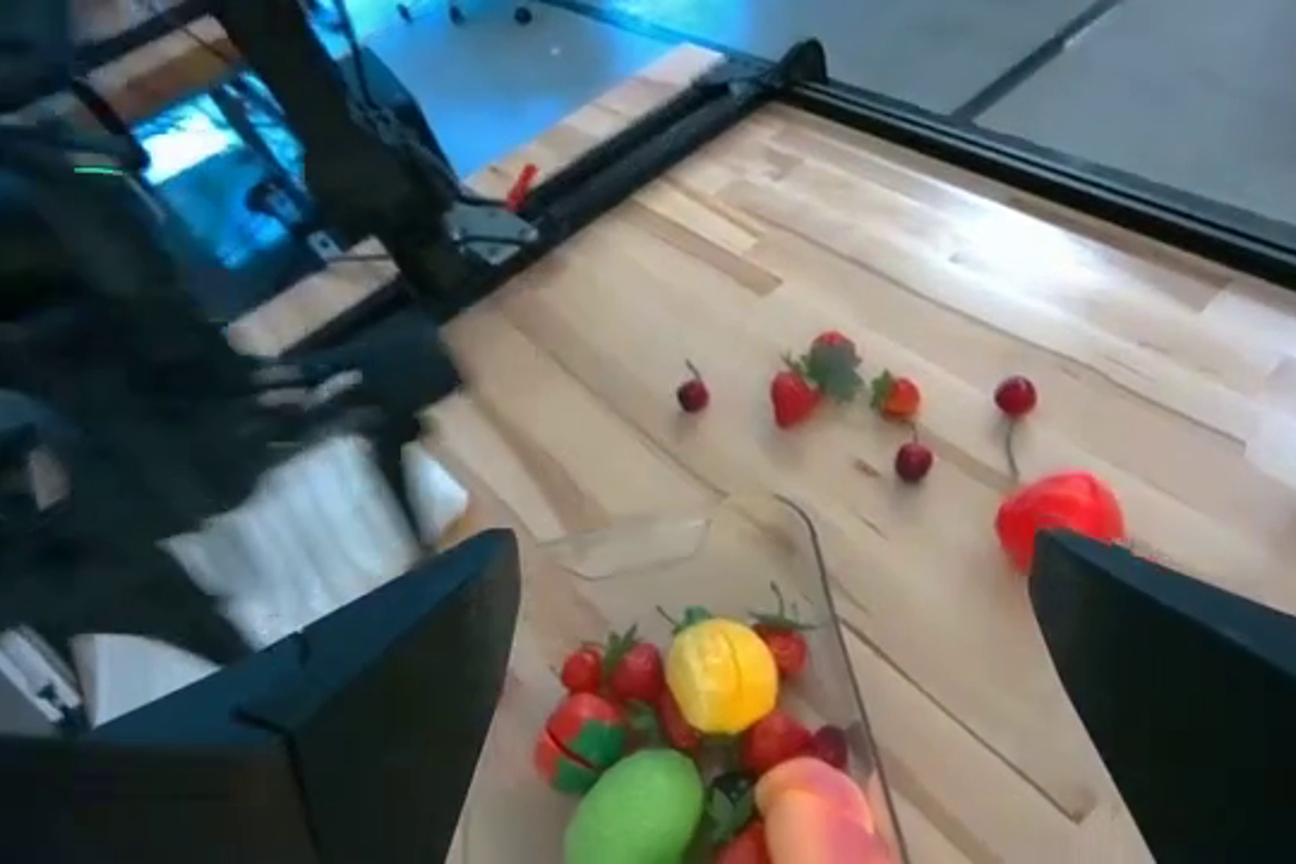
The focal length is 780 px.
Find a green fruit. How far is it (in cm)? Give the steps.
Position in the image: (639, 812)
Endpoints: (579, 806), (702, 806)
Apparent span = 702 - 579 = 123 px
Real span: about 5.4 cm
Distance from the camera = focal length * real span / apparent span = 780 * 5.4 / 123 = 34.2 cm
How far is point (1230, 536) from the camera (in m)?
0.406
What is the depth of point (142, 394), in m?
0.251
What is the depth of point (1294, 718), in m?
0.066
